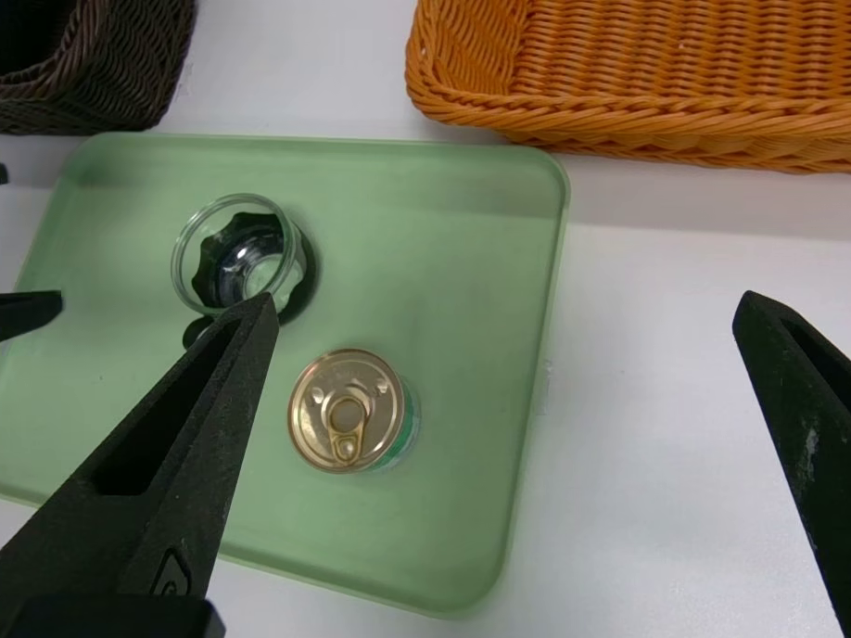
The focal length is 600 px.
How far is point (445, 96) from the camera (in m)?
0.302
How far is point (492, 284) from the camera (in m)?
0.355
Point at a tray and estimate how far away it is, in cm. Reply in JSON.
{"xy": [432, 219], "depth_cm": 37.7}
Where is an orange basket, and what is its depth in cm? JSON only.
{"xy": [749, 57], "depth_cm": 35.3}
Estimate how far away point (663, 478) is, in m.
0.304
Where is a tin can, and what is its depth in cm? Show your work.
Location: (354, 409)
Edge pixels: (353, 349), (353, 471)
Apparent span = 471 - 349 = 122 px
Actual span ≈ 6.4 cm
Distance = focal length · actual span / apparent span = 600 · 6.4 / 122 = 31.5 cm
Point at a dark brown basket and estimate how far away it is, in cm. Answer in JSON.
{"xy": [98, 89], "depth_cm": 39.1}
